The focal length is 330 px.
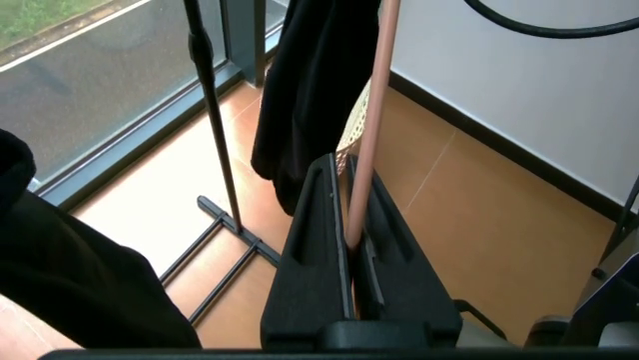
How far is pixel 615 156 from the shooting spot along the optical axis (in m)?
1.24

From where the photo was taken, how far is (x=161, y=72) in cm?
124.3

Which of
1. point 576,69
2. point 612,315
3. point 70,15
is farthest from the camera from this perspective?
point 576,69

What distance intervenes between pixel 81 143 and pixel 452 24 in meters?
1.46

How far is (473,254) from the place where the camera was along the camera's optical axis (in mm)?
1248

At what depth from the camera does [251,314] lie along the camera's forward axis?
41.28 inches

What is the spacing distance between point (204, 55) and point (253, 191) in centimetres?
81.8

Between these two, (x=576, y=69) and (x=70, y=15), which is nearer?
(x=70, y=15)

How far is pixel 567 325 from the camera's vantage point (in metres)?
0.40

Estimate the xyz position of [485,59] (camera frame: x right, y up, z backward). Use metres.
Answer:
(0.671, 0.485, -1.296)

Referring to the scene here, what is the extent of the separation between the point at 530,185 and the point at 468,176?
11.75 inches

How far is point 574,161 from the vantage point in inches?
53.03

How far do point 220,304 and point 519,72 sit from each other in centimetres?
138.8

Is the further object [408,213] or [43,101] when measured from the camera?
[408,213]

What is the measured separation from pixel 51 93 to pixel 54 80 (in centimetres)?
4.1

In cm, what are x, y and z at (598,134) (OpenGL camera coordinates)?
(106.6, 17.4, -122.6)

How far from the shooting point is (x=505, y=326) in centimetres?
112.5

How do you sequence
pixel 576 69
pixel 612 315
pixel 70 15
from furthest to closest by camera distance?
pixel 576 69
pixel 70 15
pixel 612 315

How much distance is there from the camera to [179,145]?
131.7 cm

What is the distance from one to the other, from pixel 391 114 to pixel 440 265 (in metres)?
0.73

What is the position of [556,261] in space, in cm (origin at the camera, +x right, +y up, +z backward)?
(95.1, -32.4, -128.6)

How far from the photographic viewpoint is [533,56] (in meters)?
1.19
